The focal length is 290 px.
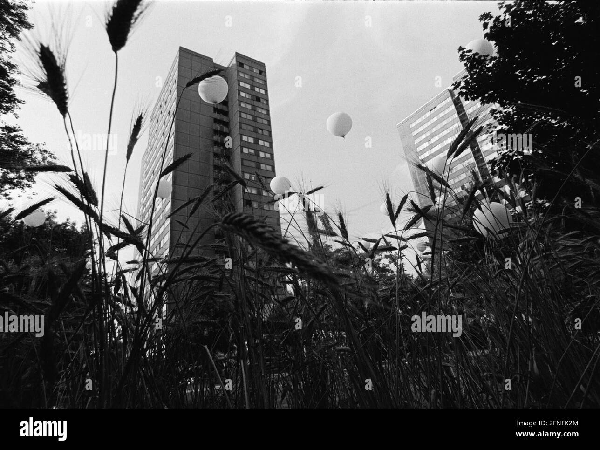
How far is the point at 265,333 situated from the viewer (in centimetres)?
207

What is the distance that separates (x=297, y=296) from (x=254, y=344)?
0.52 meters

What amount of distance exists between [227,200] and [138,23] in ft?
3.68

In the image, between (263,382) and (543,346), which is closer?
(263,382)

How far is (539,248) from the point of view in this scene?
1.57m

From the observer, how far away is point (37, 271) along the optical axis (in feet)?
6.61

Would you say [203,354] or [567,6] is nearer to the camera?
[203,354]

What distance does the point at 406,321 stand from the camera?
1809 millimetres

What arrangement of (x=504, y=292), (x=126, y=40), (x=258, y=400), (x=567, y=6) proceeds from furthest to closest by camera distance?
1. (x=567, y=6)
2. (x=504, y=292)
3. (x=258, y=400)
4. (x=126, y=40)

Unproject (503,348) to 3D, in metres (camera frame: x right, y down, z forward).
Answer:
(1.10, 0.67, 1.56)

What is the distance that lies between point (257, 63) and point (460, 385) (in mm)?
48178

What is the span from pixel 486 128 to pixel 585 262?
1.30 metres

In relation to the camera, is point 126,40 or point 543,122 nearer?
point 126,40

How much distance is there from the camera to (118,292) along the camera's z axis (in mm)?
1533

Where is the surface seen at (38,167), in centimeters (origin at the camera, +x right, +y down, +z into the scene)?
(-116, -26, 127)

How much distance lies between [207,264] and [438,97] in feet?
14.0

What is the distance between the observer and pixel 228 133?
40.1 metres

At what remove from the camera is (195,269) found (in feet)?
6.53

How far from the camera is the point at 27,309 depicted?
1.62 meters

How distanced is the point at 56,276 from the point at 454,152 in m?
1.95

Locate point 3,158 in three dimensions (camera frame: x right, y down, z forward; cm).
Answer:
(-145, -33, 140)

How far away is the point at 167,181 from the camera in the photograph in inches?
116

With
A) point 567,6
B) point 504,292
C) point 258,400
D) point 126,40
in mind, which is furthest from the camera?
point 567,6
